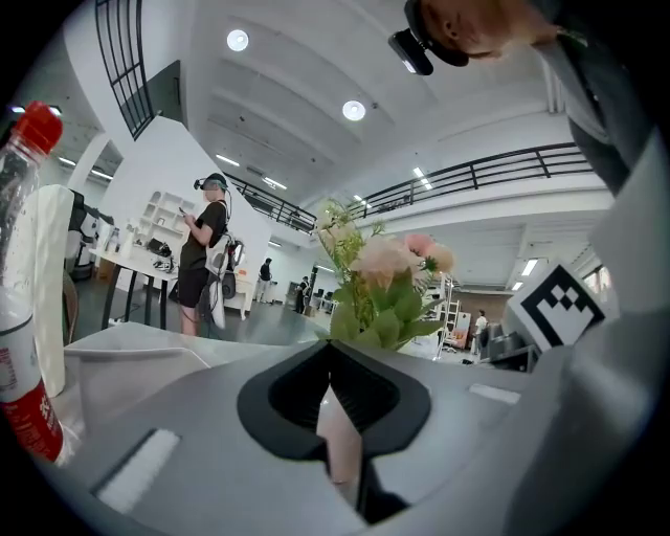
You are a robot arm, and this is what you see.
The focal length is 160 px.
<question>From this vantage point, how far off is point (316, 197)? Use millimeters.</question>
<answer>6934 millimeters</answer>
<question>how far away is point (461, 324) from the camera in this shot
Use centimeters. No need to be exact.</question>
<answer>481 centimeters</answer>
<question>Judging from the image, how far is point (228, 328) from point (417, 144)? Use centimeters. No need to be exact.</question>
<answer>617 centimeters</answer>
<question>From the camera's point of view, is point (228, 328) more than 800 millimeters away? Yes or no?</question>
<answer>yes</answer>
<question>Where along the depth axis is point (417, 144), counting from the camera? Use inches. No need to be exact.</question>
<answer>141 inches</answer>
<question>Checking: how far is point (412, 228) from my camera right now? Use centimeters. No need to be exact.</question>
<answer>253 centimeters</answer>
